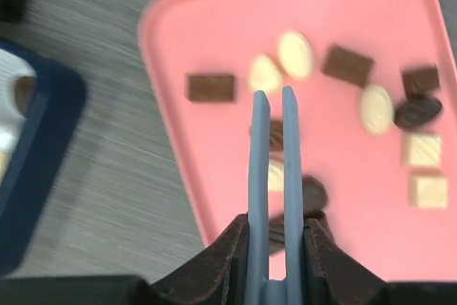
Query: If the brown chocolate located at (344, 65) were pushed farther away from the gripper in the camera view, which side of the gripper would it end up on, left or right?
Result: Right.
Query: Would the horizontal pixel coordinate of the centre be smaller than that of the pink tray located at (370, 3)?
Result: Yes.
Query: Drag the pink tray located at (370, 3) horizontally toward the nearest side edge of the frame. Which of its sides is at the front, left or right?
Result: Right.
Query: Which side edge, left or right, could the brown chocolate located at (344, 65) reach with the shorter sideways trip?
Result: Right.
